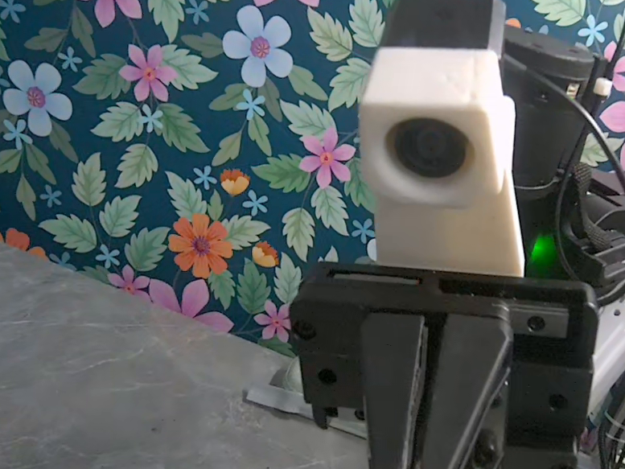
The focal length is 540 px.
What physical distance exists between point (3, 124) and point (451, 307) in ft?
2.643

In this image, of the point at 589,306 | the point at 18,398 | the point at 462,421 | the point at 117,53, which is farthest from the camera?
the point at 117,53

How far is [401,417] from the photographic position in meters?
0.145

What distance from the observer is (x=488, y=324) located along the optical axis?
16.0 cm

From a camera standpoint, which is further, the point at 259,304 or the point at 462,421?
the point at 259,304

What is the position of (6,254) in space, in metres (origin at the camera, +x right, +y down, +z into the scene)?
(-0.361, 0.025, 0.777)

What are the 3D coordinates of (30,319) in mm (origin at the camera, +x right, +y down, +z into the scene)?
(-294, 89, 682)

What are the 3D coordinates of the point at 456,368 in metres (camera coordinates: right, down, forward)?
(0.043, 0.037, 0.152)

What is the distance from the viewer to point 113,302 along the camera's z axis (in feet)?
2.466

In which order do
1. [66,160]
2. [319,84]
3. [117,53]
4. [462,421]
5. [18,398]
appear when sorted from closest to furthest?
1. [462,421]
2. [18,398]
3. [319,84]
4. [117,53]
5. [66,160]

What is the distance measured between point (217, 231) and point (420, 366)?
66.3cm

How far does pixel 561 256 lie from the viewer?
26.0 cm

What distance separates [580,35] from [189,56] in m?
0.491

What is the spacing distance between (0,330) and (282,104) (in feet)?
1.260

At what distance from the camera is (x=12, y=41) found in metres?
0.797

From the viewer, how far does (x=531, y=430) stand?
18.0 centimetres

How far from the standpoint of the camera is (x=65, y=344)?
0.661 metres

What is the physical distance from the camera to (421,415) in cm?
15.0

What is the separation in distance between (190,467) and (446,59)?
51.2 centimetres

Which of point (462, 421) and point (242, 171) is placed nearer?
point (462, 421)

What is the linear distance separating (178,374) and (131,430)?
9.4 centimetres

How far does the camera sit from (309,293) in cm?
18.8

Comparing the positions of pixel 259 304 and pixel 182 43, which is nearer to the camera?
pixel 182 43
